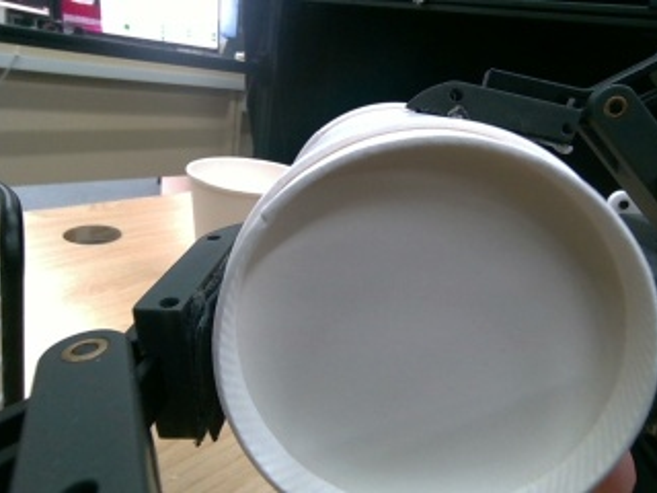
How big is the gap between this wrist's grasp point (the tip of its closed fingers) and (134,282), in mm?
321

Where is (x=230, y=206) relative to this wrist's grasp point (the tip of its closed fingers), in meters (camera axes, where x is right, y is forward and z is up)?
(-0.081, 0.180, 0.028)

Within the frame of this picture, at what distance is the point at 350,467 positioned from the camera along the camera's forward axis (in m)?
0.08

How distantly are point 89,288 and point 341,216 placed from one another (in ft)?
1.12

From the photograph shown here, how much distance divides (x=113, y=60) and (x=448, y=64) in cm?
108.5

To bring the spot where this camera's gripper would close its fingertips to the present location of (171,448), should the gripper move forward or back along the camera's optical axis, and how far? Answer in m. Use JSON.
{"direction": "forward", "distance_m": 0.120}

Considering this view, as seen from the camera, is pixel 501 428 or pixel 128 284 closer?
pixel 501 428

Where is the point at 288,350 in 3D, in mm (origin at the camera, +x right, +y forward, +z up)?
(-7, 79, -18)

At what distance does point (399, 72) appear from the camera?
124.7cm

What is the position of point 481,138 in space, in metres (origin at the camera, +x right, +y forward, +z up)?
(0.025, 0.070, 0.017)

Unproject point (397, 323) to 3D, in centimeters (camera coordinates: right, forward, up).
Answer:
(1.2, 7.7, -1.3)

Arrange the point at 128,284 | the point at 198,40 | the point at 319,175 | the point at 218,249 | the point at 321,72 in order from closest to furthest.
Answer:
the point at 319,175 → the point at 218,249 → the point at 128,284 → the point at 321,72 → the point at 198,40

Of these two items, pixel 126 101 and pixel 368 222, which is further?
pixel 126 101

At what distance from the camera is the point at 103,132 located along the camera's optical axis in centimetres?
160.8

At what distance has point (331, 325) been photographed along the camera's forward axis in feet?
0.26

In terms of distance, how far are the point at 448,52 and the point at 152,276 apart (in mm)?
1025

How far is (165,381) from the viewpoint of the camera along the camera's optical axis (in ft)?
0.26

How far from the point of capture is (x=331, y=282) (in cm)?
7.8

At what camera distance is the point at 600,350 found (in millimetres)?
74

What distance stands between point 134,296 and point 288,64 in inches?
52.58

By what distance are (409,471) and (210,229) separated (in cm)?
25.3

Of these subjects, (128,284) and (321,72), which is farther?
(321,72)

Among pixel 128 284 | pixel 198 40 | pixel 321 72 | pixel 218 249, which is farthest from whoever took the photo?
pixel 198 40

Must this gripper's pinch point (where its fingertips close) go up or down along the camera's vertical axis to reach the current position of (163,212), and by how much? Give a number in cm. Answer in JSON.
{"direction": "up", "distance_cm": 4.1}

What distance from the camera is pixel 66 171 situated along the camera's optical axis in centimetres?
156.9

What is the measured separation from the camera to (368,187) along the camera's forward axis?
7.6cm
